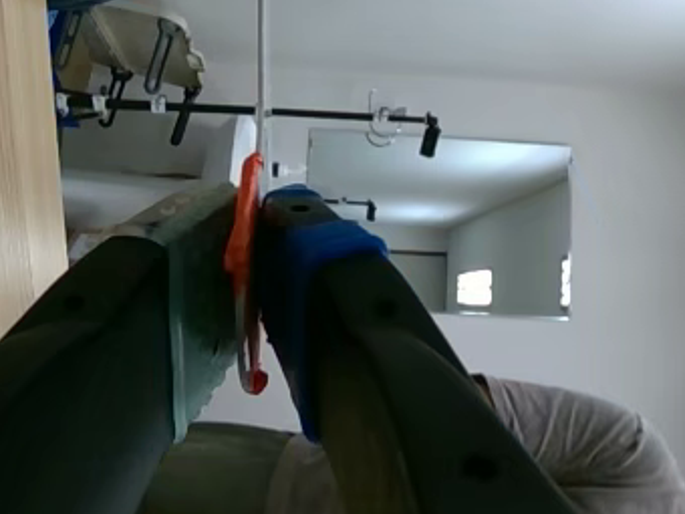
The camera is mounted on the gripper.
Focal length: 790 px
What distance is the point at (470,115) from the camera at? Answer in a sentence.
I'd estimate 264 cm.

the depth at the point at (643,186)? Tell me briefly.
Approximately 264 cm.

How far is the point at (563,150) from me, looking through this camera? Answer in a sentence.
The point at (563,150) sits about 264 cm away.

